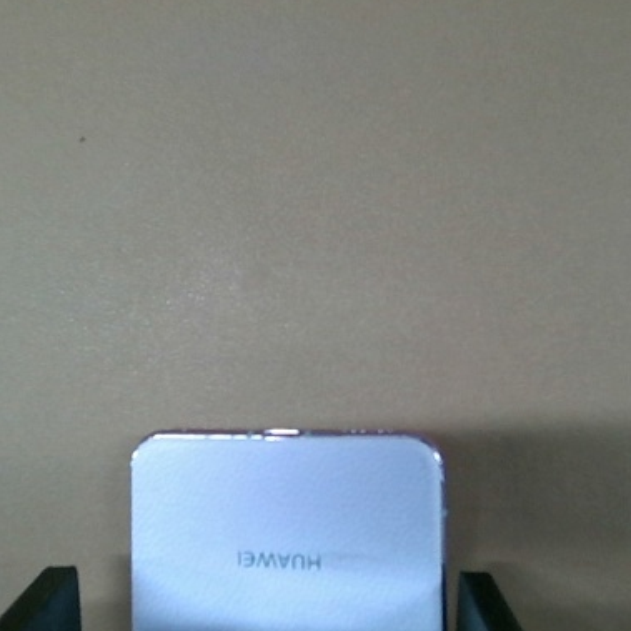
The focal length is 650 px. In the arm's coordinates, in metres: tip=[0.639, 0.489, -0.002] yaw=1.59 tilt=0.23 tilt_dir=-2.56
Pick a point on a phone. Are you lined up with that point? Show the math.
Phone: pixel (290, 591)
Going straight down, the gripper lands at: (274, 586)
Offset right in the image ≈ 0.007 m
Offset up in the image ≈ 0.004 m
Image right, in the arm's axes = (cos(yaw), sin(yaw)) = (cos(1.59), sin(1.59)) = (-0.019, 1.000)
Image up, in the arm's axes = (-sin(yaw), cos(yaw)) = (-1.000, -0.019)
Move = offset right · image right + offset up · image up = 0.007 · (-0.019, 1.000) + 0.004 · (-1.000, -0.019) = (-0.004, 0.007) m
Goal = tip + move = (0.639, 0.489) + (-0.004, 0.007) = (0.635, 0.496) m
Distance to move = √((-0.004)² + 0.007²) = 0.008 m
Lined up (within 0.02 m)? 0.008 < 0.02, so yes
